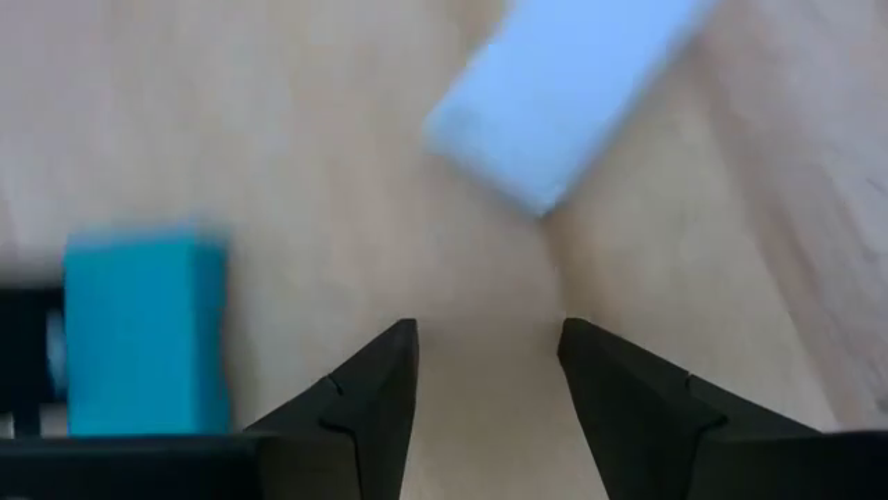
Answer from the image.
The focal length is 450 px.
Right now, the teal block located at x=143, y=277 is 0.081 m from the gripper tips.
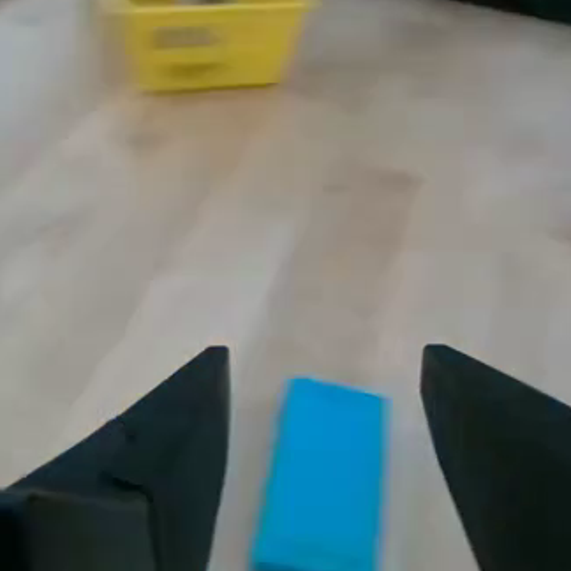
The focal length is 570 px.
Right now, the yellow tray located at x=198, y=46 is 0.268 m from the gripper tips.
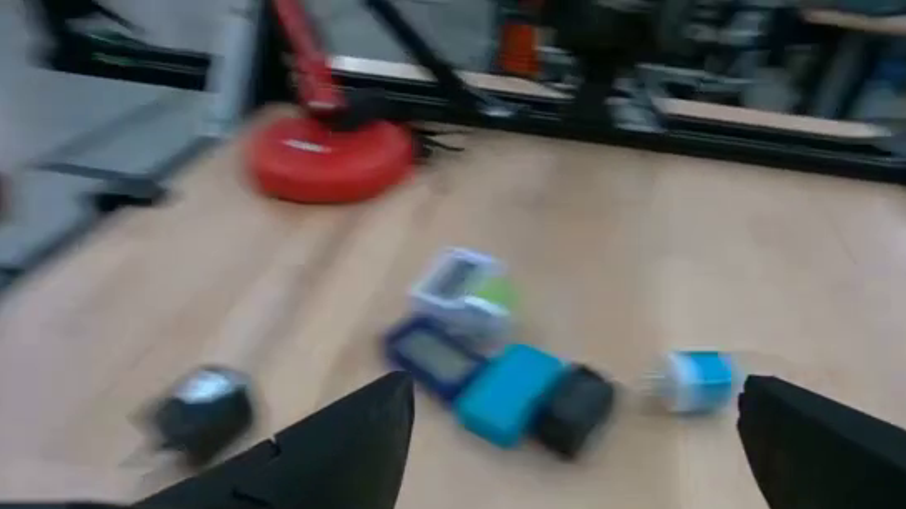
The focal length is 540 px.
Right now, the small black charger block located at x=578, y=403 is 0.165 m from the gripper tips.
